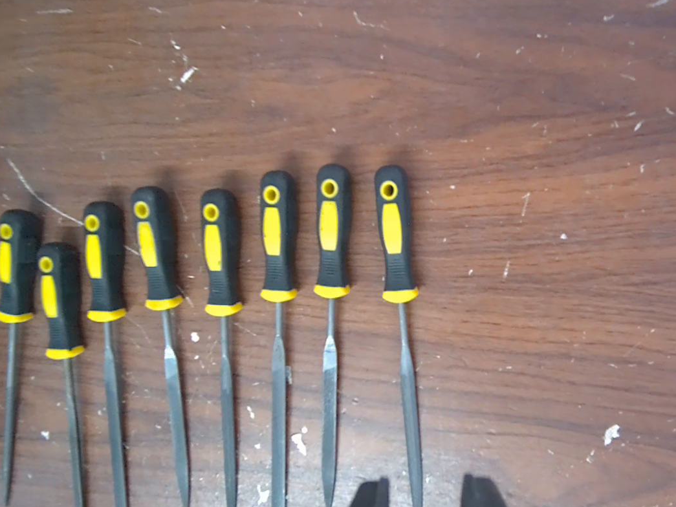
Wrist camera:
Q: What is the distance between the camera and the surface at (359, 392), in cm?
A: 22.8cm
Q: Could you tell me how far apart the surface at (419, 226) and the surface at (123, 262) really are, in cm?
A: 17.1cm
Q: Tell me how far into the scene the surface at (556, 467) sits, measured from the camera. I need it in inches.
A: 7.8in
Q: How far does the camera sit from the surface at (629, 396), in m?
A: 0.188m
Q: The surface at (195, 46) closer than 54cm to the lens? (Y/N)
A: Y
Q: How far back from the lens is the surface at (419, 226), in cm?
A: 21.7cm
